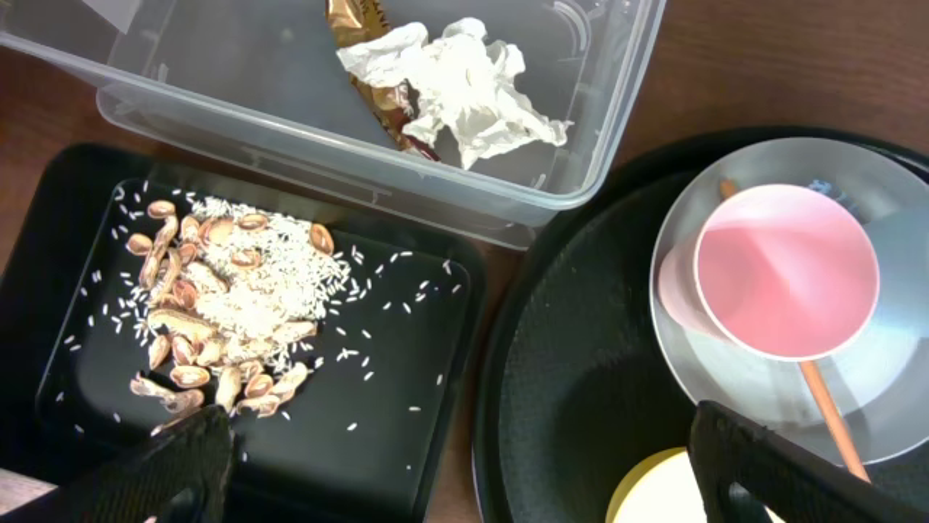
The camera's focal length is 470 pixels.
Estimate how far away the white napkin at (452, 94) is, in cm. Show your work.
Physical size ≈ 7.9 cm
Edges: (409, 134), (507, 45)
Apparent size = √((507 - 409)² + (134 - 45)²) = 132 px
Distance from the camera = focal length × physical size / apparent size = 470 × 7.9 / 132 = 28.1 cm
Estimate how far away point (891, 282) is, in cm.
28.2
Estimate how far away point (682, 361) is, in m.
0.276
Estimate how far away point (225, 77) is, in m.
0.324
